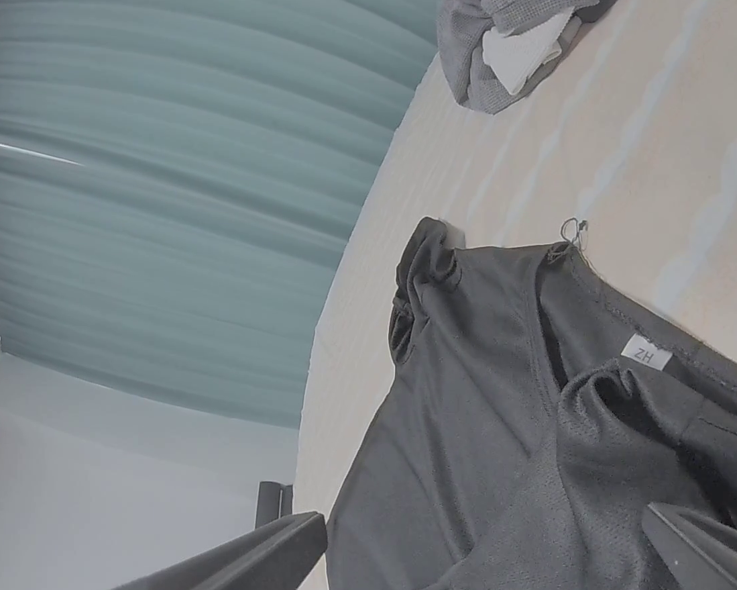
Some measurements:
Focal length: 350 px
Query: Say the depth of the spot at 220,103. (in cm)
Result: It's roughly 141.8 centimetres from the lens.
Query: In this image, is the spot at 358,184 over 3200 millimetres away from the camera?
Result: Nope.
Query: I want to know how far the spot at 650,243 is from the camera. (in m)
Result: It's 0.123 metres away.
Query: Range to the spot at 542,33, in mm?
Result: The camera is 235 millimetres from the spot at 542,33.
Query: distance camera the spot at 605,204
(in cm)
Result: Depth: 15.8 centimetres.
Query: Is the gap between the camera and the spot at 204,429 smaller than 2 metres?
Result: Nope.
